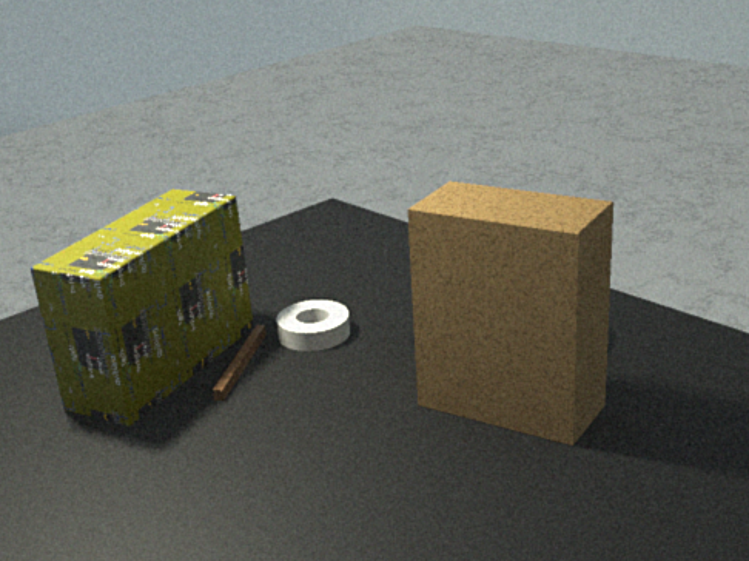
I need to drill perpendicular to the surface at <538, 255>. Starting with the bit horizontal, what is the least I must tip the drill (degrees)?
0
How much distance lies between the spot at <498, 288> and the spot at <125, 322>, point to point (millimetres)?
295
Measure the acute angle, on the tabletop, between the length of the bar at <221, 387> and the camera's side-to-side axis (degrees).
78
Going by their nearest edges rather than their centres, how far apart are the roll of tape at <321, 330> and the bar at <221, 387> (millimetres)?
13
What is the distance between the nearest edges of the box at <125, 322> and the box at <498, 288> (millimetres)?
207
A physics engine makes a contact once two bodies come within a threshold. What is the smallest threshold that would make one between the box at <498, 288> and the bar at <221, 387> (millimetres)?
165
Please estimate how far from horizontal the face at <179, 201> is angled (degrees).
0
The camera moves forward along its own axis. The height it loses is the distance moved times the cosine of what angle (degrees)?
66
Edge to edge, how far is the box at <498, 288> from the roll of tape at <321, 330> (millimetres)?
118
